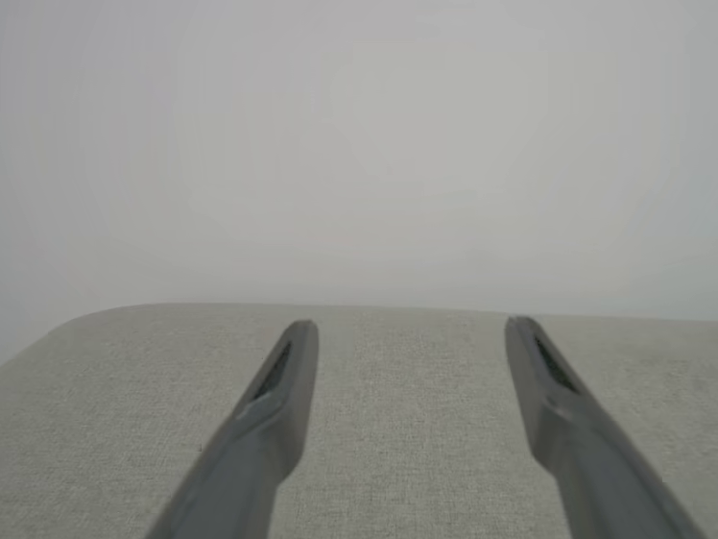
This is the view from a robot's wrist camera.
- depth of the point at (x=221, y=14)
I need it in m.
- ~0.497 m
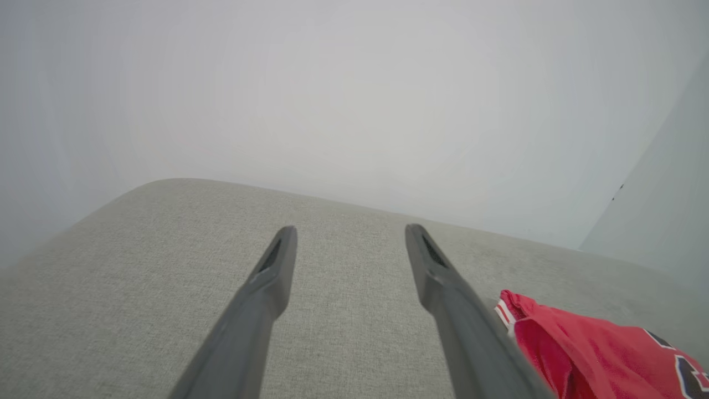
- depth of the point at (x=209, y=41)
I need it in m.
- ~0.487 m
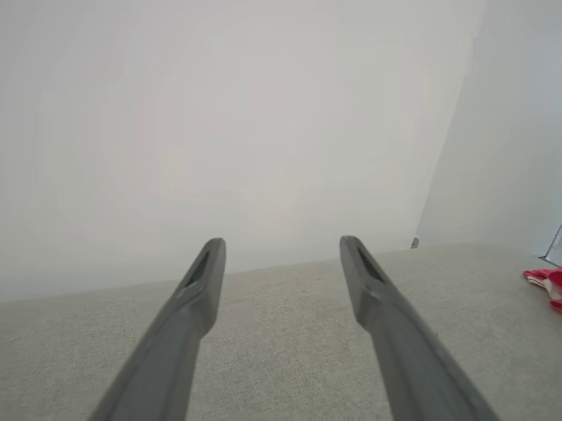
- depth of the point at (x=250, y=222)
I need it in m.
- ~0.525 m
